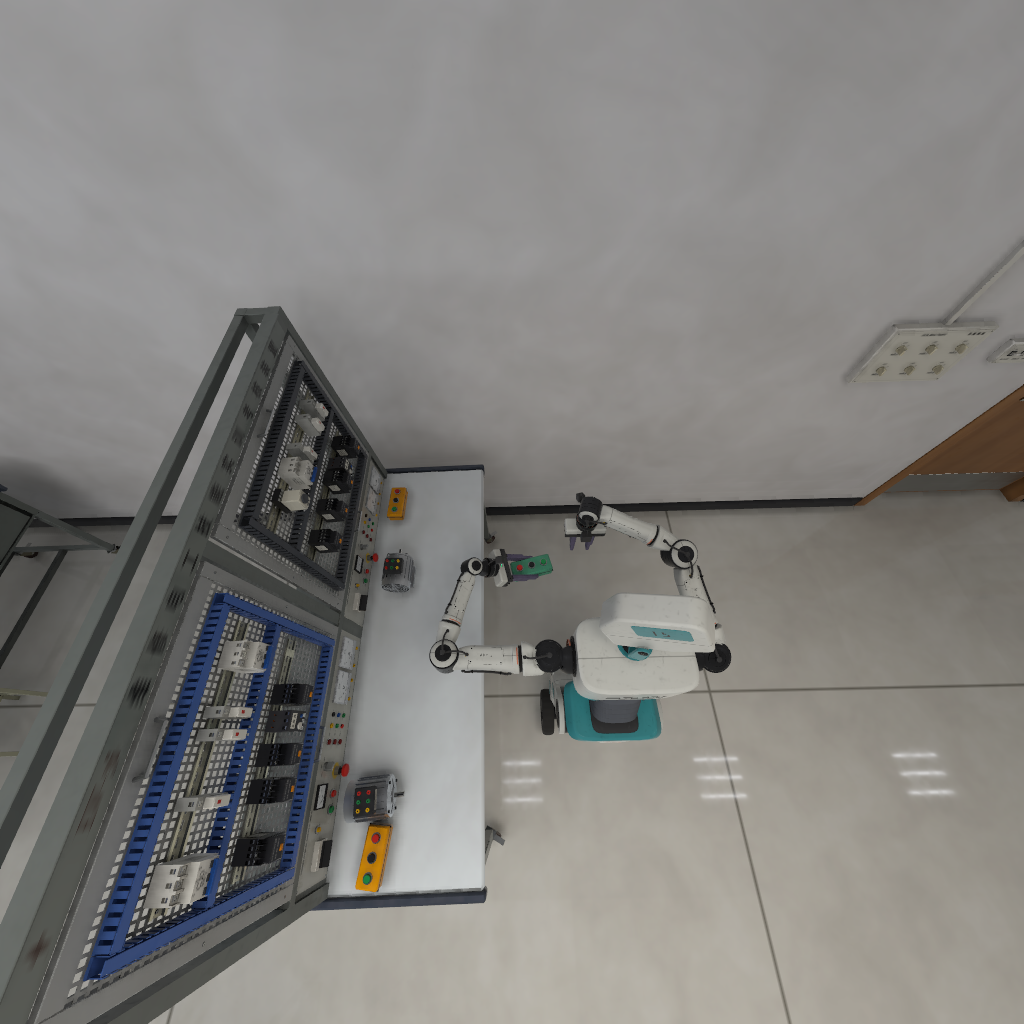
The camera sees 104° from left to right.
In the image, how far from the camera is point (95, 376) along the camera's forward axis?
1646mm

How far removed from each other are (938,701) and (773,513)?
4.078 feet

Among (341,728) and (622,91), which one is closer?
(622,91)

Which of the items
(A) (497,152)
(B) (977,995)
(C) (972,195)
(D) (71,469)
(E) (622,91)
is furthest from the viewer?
(D) (71,469)

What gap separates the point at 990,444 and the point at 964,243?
1730 millimetres

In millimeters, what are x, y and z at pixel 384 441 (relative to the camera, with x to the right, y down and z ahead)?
(-652, -360, 2035)

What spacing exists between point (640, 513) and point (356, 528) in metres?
1.87

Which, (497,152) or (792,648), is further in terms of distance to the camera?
(792,648)

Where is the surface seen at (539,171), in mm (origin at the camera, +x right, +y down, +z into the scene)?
(74, -922, 1077)

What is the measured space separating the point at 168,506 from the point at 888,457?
4330 millimetres

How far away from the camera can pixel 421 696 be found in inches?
56.25

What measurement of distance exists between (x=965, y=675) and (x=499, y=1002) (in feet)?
9.13

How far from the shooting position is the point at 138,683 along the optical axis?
2.242 ft

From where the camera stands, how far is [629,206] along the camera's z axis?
1.15 m

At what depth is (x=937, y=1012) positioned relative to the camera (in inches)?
61.38

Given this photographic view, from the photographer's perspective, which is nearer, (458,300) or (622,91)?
(622,91)

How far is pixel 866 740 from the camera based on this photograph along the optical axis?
6.609 feet

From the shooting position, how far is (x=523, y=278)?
1.33 m

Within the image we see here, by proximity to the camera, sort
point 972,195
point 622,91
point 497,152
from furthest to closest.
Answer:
1. point 972,195
2. point 497,152
3. point 622,91

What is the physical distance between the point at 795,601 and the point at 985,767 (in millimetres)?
1043

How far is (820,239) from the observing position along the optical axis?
1238 mm

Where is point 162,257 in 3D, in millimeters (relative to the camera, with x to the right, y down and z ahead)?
(-1098, -799, 1250)

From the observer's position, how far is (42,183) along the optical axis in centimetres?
108.1
